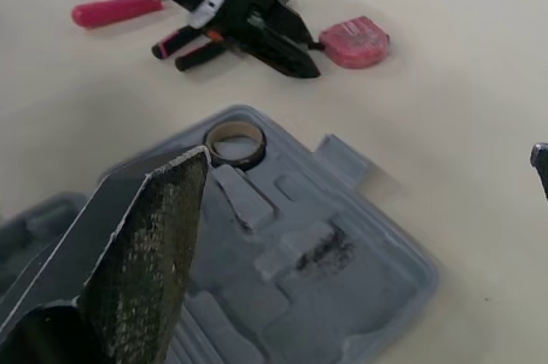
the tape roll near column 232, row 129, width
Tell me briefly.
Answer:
Best guess: 44 millimeters.
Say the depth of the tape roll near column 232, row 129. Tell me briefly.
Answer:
Around 344 millimeters.
